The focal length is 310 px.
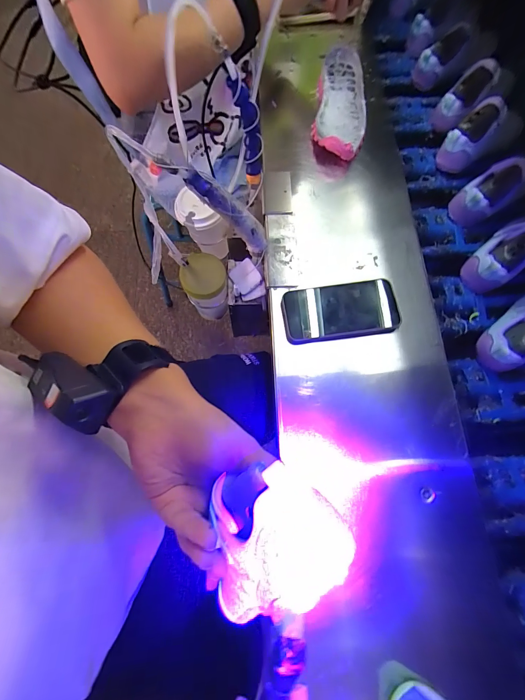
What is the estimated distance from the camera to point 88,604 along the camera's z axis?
256 mm

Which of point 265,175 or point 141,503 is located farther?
point 265,175

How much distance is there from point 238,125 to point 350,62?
24.8cm

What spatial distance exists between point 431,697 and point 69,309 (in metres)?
0.517

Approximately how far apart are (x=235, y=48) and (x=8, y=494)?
582 millimetres

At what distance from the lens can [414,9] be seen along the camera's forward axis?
699 millimetres

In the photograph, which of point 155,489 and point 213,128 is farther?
point 213,128

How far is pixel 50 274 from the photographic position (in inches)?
10.31

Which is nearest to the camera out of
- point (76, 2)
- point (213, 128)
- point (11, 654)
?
point (11, 654)

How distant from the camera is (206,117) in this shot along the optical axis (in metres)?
0.606

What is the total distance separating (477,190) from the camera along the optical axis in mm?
496

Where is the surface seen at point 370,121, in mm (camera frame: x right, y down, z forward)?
(216, -458, 621)

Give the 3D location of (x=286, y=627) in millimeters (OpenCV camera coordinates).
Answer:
(12, 141, 158)

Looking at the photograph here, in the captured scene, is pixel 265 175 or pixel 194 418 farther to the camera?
pixel 265 175

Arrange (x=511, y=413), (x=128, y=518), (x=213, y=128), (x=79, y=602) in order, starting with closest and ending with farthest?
(x=79, y=602), (x=128, y=518), (x=511, y=413), (x=213, y=128)

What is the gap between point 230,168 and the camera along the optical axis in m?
0.695

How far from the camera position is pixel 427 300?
473 mm

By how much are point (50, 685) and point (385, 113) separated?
930 mm

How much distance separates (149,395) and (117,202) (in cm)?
161.7

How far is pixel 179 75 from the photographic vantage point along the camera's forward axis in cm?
44.6

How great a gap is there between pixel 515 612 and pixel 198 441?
17.97 inches

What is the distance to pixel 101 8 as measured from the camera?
0.347 m

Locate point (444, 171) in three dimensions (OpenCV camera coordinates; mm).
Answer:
(340, -333, 581)
